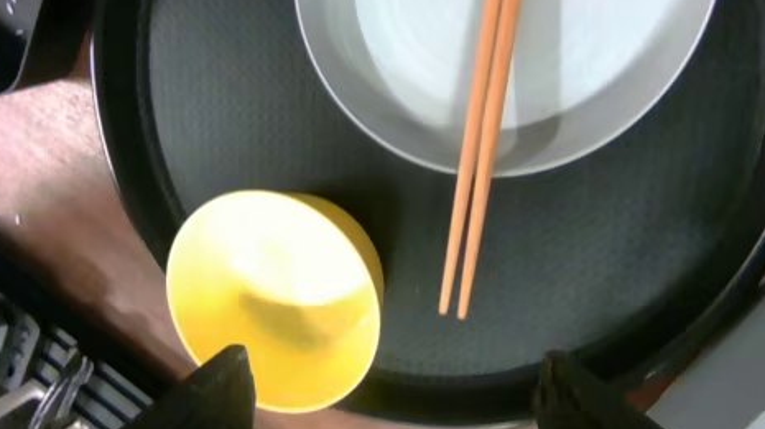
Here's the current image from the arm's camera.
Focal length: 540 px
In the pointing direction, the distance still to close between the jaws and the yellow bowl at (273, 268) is 0.193 m.
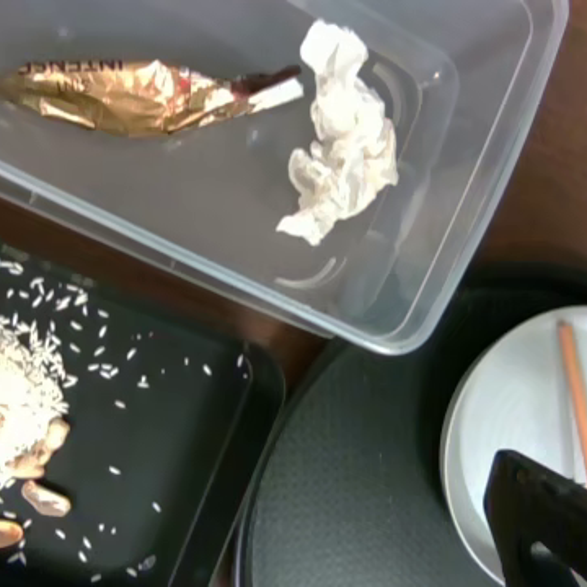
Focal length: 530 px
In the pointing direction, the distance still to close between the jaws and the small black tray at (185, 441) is 0.171 m.
